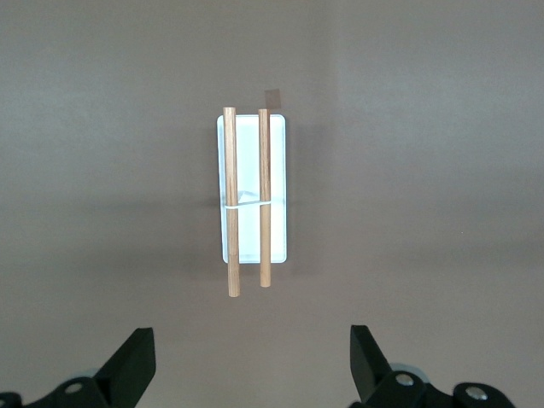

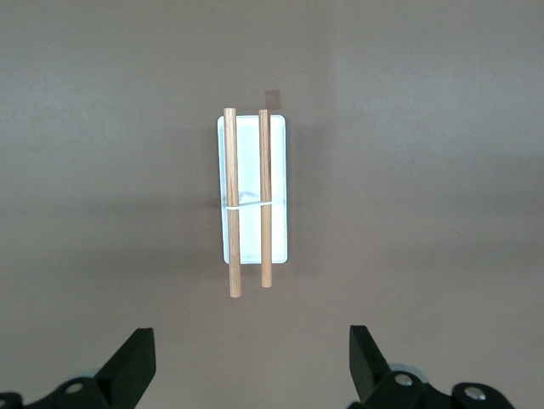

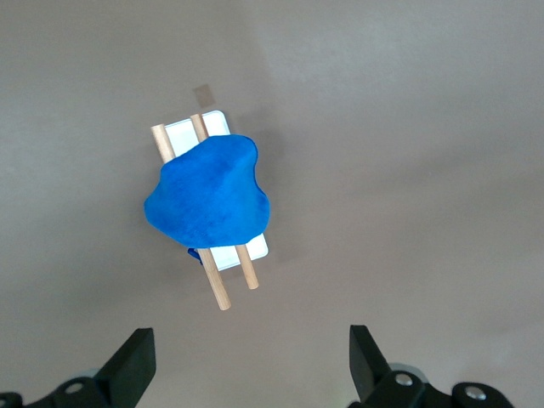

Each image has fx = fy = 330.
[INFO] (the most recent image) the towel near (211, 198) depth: 0.378 metres.
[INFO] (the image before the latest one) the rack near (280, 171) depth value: 0.521 metres.
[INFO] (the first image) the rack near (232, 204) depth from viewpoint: 0.393 metres.
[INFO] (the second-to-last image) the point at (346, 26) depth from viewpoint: 0.497 metres.
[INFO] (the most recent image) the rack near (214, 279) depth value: 0.409 metres.
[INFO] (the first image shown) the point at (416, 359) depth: 0.588 metres.
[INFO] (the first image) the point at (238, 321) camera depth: 0.575 metres.
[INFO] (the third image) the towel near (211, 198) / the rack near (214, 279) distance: 0.104 metres.
